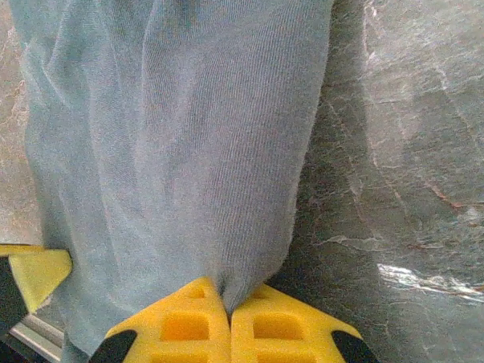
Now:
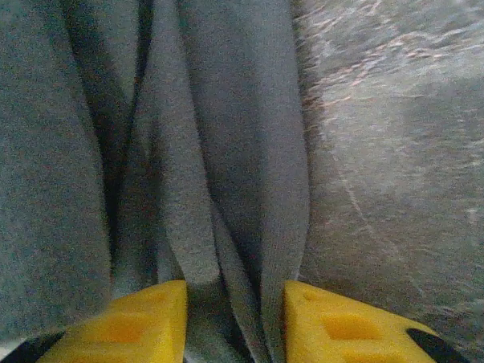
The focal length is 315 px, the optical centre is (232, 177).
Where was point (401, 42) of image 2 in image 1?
out of view
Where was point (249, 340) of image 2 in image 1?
moved
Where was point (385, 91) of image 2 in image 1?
out of view
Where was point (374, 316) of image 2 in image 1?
on the gripper
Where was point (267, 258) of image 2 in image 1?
moved
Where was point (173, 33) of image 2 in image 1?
out of view
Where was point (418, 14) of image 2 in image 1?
out of view
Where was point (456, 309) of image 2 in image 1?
moved
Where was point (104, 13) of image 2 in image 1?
out of view
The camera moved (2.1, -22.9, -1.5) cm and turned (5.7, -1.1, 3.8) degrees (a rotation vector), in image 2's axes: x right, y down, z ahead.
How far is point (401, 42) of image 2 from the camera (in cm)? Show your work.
In image 1: out of view, so can't triangulate
Depth: about 7.3 cm
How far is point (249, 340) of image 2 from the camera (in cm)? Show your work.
In image 1: it moved, so can't triangulate
Depth: about 9.0 cm
